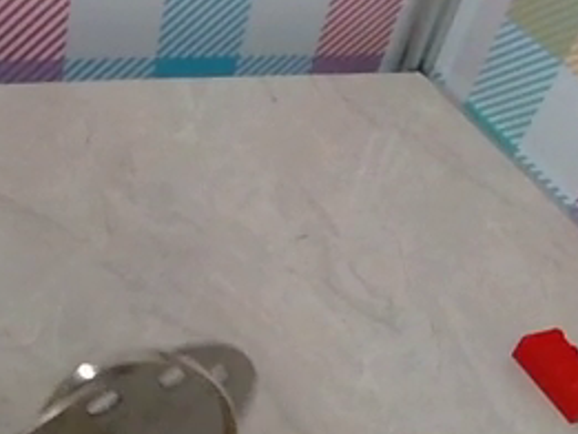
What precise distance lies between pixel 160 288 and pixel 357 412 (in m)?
0.150

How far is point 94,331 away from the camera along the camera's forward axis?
1.684 ft

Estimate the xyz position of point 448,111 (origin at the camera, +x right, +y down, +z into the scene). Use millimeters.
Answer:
(151, -97, 867)

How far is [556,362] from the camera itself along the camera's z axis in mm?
571

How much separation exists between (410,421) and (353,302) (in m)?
0.107

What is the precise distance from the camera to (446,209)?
0.724 metres

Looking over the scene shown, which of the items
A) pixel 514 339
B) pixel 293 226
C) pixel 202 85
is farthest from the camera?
pixel 202 85

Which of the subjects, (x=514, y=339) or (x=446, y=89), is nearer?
(x=514, y=339)

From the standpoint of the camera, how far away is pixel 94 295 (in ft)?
1.767

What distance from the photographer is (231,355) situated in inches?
20.78

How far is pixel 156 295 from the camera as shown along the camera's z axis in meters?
0.553

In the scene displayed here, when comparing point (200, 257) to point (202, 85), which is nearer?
point (200, 257)

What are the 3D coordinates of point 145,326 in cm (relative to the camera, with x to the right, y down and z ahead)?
(-8.8, 6.8, 52.8)

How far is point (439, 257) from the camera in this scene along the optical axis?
26.32 inches

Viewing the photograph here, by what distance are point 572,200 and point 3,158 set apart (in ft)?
1.634

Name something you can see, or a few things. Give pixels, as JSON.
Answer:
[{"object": "flat grey metal keyring", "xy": [120, 428]}]

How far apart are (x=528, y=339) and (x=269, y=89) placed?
13.72 inches

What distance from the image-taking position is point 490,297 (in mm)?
643
